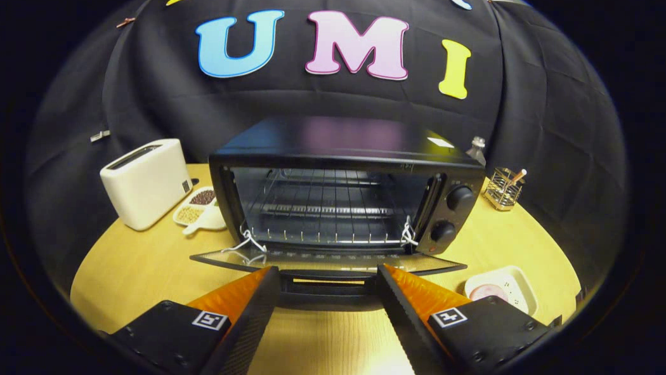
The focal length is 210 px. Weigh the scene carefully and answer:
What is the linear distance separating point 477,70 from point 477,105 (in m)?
0.185

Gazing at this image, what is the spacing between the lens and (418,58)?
1.841ft

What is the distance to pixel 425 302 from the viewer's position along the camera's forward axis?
84mm

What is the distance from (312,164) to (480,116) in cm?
90.2

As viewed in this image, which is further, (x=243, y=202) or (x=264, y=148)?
(x=243, y=202)

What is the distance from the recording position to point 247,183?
10.25 inches

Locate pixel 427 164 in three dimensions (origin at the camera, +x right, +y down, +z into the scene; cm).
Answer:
(9.7, -2.8, 19.8)

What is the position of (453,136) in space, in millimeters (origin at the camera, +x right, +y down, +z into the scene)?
(504, -243, 736)

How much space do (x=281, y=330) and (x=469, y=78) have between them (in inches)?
40.87

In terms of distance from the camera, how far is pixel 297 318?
205 mm

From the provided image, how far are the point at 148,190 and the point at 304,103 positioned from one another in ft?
1.778

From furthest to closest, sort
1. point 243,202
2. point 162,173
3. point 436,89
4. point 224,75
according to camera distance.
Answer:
point 436,89 > point 224,75 > point 162,173 > point 243,202

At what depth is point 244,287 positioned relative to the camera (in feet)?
0.339

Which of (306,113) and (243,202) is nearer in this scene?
(243,202)

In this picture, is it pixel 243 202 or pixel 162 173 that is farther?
pixel 162 173

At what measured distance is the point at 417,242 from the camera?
0.892ft

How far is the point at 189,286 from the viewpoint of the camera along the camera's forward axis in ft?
0.701

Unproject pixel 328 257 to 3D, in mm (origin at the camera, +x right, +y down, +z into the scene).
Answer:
(-5, 108, 267)

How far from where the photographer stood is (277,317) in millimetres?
203

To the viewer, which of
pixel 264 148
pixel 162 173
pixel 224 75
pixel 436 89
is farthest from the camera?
pixel 436 89

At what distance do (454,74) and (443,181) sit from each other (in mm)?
723

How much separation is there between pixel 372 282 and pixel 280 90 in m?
0.667

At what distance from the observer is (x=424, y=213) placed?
9.64 inches
